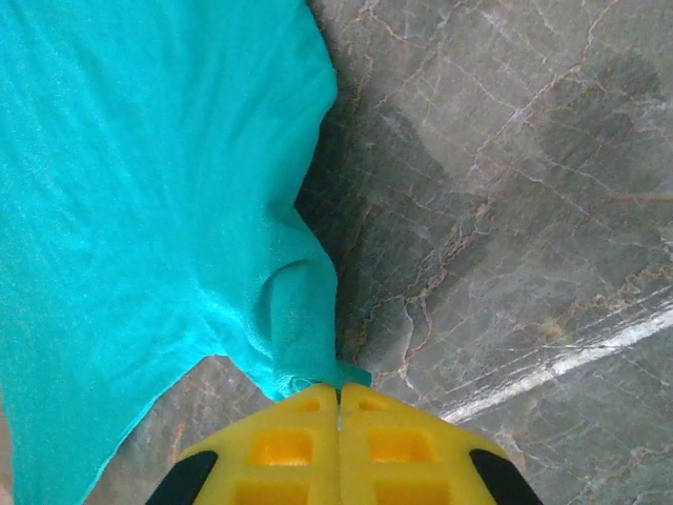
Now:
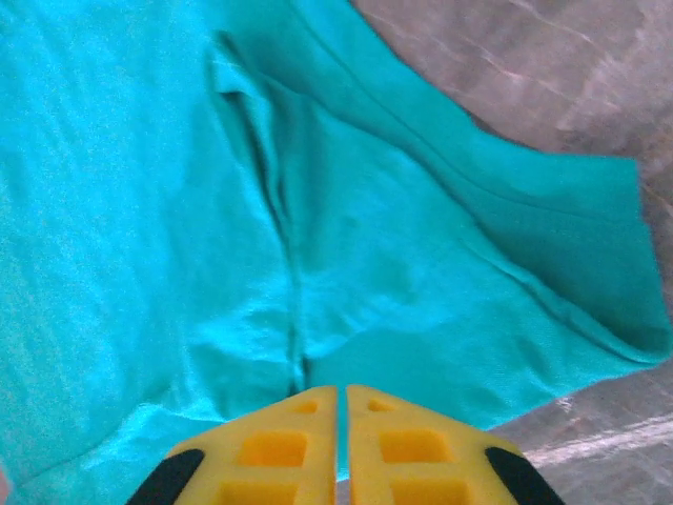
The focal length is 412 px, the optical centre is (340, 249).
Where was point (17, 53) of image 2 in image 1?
out of view
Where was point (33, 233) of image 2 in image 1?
out of view
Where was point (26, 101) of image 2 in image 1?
out of view
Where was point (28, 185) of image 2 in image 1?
out of view
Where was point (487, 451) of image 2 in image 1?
on the gripper
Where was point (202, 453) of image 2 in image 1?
on the gripper
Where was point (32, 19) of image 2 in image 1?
out of view
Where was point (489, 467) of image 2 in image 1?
on the gripper
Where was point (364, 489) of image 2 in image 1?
on the gripper
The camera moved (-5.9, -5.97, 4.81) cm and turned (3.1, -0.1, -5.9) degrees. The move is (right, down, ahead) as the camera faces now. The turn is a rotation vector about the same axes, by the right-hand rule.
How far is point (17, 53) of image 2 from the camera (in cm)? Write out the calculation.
In image 1: out of view, so can't triangulate
Depth by eye ≈ 24.9 cm
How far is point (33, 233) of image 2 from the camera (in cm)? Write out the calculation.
In image 1: out of view, so can't triangulate
Depth by eye ≈ 28.9 cm
